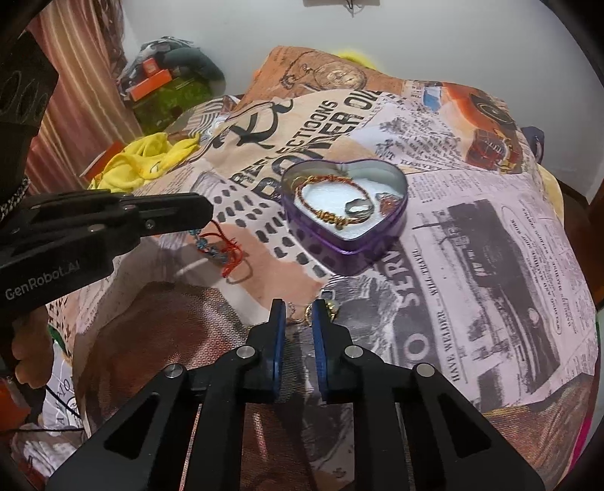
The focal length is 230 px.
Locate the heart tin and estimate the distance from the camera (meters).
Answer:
(345, 211), 0.159 meters

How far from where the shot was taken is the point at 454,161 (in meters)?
0.22

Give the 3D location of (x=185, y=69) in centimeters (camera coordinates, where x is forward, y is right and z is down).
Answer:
(106.1, -71.8, -118.3)

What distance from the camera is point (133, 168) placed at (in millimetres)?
458

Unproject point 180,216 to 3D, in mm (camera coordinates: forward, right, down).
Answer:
(104, -56, -16)

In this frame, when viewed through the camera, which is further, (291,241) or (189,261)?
(291,241)

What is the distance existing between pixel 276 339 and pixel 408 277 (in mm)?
97

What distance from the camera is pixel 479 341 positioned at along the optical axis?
3.85 inches

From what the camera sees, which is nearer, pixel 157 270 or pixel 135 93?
pixel 157 270

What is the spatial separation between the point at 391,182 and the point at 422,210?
0.04 metres

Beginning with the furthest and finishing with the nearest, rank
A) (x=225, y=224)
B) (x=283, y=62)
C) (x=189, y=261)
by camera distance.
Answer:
(x=283, y=62) → (x=225, y=224) → (x=189, y=261)

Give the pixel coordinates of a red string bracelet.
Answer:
[223, 249]

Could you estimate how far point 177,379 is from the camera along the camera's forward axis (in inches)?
2.34

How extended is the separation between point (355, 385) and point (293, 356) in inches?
2.42

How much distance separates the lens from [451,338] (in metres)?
0.11

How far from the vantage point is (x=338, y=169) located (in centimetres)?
19.0

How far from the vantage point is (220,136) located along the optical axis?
0.27 metres

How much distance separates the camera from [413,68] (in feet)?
2.78

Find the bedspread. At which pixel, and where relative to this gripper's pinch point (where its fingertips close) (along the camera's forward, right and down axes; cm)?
(490, 264), offset (0.0, 14.6, -2.5)

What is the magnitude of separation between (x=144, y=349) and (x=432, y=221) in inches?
8.97
